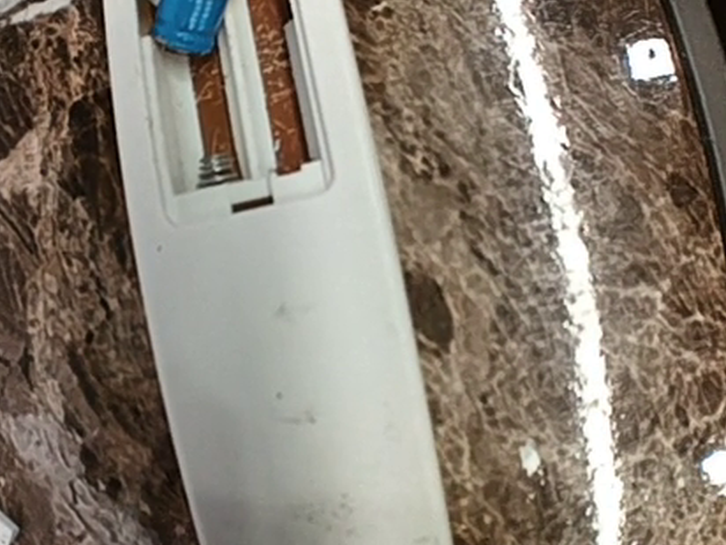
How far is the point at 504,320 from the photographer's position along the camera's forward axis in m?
0.096

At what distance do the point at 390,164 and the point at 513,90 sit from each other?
25 mm

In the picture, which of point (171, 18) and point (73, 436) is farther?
point (73, 436)

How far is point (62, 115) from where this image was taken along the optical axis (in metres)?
0.101

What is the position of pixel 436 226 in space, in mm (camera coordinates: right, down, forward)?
(12, -7, 97)

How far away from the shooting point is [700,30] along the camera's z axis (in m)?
0.094

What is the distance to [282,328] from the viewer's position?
0.254 feet

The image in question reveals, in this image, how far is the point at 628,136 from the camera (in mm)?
95

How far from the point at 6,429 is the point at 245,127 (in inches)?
2.97

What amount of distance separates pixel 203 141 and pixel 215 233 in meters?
0.019

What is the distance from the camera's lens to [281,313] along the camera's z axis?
3.05 inches

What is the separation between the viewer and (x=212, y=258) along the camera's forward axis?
7.8 cm

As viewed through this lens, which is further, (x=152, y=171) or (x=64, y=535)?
(x=64, y=535)

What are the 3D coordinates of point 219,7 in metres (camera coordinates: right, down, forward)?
(-0.021, -0.039, 0.082)

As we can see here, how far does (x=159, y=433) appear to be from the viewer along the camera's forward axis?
0.100 m

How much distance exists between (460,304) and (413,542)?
0.039m

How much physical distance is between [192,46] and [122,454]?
7.1 cm

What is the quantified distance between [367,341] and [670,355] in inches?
2.19

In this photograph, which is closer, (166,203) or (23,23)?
(166,203)

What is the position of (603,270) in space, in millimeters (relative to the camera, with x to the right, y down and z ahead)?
(40, 0, 95)

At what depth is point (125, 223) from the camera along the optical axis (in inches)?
3.95
